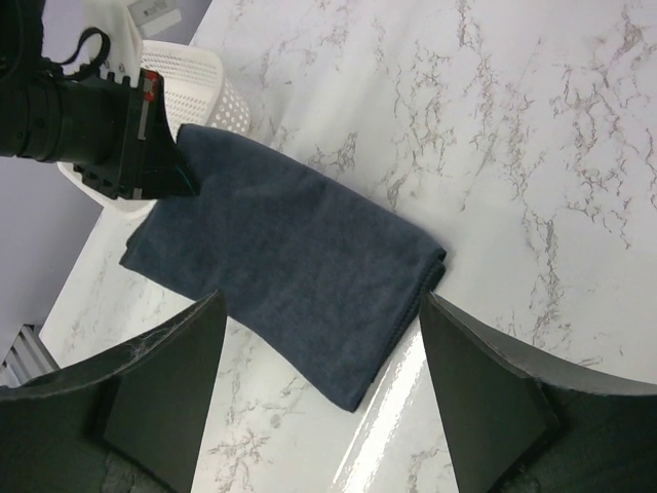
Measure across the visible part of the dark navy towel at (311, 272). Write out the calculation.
True span ≈ 23.3 cm
Opposite edges: (194, 197), (402, 332)
Span in pixels = √((402 - 194)² + (332 - 197)²) = 248 px
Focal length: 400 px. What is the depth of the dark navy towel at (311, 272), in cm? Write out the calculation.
Depth = focal length · true span / span in pixels = 400 · 23.3 / 248 = 37.6 cm
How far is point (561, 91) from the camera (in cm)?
35.2
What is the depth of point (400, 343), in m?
0.360
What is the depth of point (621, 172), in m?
0.310
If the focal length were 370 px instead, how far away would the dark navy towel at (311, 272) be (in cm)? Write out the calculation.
Depth = focal length · true span / span in pixels = 370 · 23.3 / 248 = 34.8 cm
